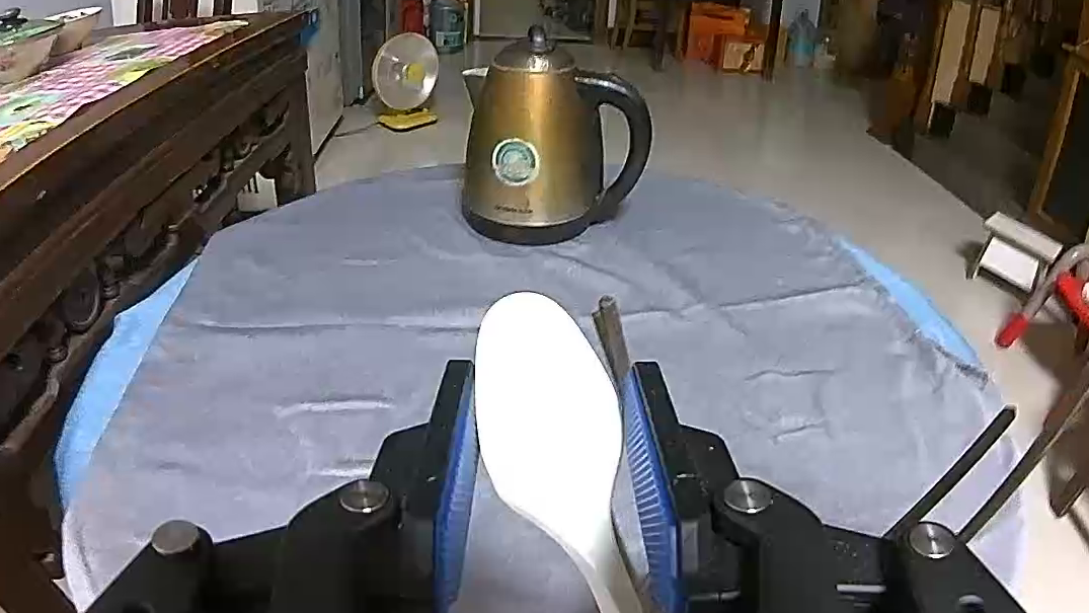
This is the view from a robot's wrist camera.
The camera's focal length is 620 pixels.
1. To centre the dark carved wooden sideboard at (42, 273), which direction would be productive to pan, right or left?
left
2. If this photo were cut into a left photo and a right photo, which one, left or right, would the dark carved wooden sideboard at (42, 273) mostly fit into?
left
